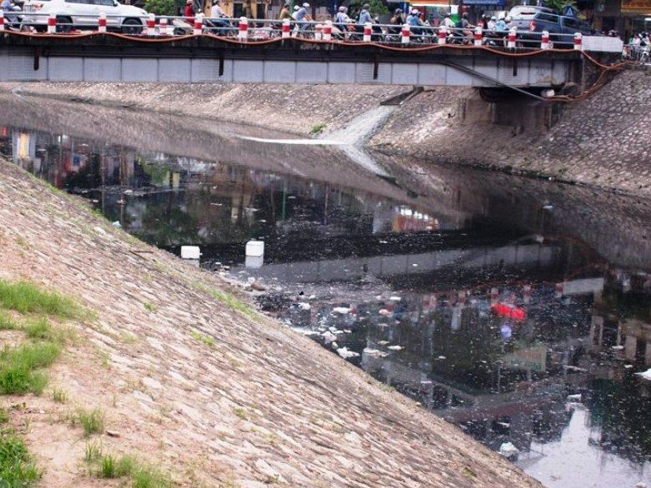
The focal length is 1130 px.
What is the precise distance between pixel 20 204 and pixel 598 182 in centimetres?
3068

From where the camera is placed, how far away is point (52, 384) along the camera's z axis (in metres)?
10.1

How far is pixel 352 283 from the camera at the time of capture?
29.2 m

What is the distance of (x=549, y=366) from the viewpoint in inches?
907

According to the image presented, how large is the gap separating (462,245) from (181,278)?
568 inches

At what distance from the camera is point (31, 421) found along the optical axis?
9.27 m

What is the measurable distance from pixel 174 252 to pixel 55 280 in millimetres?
16590

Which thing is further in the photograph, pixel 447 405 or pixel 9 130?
pixel 9 130

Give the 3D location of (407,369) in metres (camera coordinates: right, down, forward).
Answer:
(1.59, 2.44, 22.07)

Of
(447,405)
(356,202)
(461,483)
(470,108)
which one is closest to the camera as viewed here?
(461,483)

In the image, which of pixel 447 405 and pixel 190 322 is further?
pixel 447 405

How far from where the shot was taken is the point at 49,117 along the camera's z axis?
217 ft

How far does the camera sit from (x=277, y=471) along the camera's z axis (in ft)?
33.1

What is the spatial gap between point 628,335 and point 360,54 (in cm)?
2179

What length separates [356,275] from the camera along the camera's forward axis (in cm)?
3026

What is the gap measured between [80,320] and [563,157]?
3986 centimetres

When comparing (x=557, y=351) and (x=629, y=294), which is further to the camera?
(x=629, y=294)

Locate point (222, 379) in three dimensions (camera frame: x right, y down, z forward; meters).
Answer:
(-1.20, 1.57, 13.12)

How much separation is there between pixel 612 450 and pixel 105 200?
24191 millimetres

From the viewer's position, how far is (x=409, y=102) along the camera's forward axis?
201 ft

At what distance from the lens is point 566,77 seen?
52.8m

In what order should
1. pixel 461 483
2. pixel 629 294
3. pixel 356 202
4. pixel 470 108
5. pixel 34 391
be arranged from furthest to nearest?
pixel 470 108, pixel 356 202, pixel 629 294, pixel 461 483, pixel 34 391

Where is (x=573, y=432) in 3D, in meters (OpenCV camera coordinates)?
(4.27, 3.24, 19.58)
